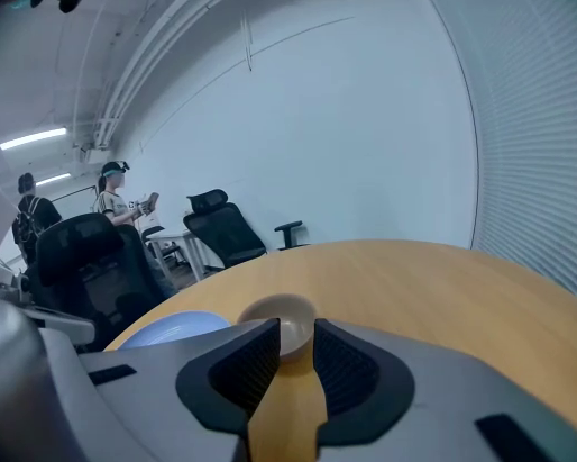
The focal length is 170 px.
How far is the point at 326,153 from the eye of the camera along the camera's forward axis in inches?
43.11

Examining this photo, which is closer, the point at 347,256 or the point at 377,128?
the point at 347,256

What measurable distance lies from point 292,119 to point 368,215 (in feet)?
2.889

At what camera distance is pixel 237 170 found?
4.795 feet

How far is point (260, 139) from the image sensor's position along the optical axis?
1.277m

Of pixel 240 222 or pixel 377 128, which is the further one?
pixel 240 222

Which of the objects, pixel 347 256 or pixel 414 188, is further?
pixel 414 188

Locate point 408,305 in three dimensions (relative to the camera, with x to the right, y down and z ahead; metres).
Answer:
(0.203, 0.127, 0.237)

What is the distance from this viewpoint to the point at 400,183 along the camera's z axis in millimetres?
939

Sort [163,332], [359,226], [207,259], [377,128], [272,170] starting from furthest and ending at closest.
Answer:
[207,259] → [272,170] → [359,226] → [377,128] → [163,332]

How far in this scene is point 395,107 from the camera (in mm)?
804

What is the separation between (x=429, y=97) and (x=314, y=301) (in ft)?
4.256

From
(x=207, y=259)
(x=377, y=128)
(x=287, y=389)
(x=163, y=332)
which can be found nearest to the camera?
(x=287, y=389)

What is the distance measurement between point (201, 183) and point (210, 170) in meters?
0.214

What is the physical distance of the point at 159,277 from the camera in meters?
0.655

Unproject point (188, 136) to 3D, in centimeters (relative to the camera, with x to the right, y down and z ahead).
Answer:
(-113.1, -105.2, 162.9)

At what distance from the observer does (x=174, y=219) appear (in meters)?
2.188

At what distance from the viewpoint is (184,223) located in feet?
3.495

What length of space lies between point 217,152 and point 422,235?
185.9 cm

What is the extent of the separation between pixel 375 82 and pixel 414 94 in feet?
0.848

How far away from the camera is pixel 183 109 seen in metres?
1.557

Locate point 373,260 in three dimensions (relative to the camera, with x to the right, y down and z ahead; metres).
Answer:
(0.217, 0.075, 0.402)

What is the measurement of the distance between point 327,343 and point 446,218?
1262mm
